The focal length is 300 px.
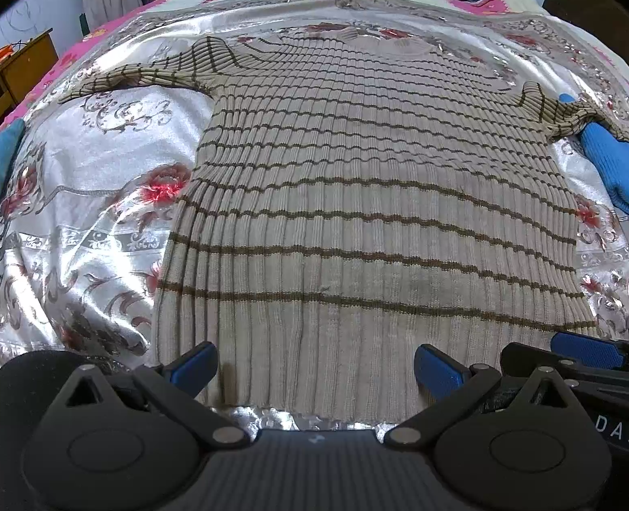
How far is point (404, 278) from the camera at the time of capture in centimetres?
16.4

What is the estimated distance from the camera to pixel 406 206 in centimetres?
18.3

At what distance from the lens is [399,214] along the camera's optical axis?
17.9 cm

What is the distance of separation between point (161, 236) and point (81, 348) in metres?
0.102

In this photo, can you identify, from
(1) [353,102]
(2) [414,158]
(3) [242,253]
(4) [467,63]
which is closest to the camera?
(3) [242,253]

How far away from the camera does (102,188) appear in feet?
0.699

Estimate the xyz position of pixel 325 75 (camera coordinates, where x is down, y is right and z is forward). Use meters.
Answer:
(-0.210, 0.012, 0.306)

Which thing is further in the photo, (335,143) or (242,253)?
(335,143)

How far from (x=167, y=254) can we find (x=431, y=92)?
12.82 inches

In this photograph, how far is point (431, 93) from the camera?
0.977 ft

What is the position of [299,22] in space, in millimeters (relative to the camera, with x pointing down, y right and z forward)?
(-450, -28, 453)

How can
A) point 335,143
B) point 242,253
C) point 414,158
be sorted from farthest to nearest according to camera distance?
point 335,143, point 414,158, point 242,253

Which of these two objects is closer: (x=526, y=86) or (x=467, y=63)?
(x=526, y=86)

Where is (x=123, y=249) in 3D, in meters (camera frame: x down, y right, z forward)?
(-0.006, -0.135, 0.183)

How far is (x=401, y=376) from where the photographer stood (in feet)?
0.473

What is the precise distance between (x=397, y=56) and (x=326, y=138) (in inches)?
10.04

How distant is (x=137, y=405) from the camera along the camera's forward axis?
73 millimetres

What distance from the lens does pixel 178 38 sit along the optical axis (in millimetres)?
395

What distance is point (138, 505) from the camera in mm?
31

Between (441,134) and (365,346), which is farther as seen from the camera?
(441,134)

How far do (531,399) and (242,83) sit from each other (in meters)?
0.357

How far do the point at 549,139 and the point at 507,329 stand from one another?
29.7cm

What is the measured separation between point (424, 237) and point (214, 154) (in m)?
0.176
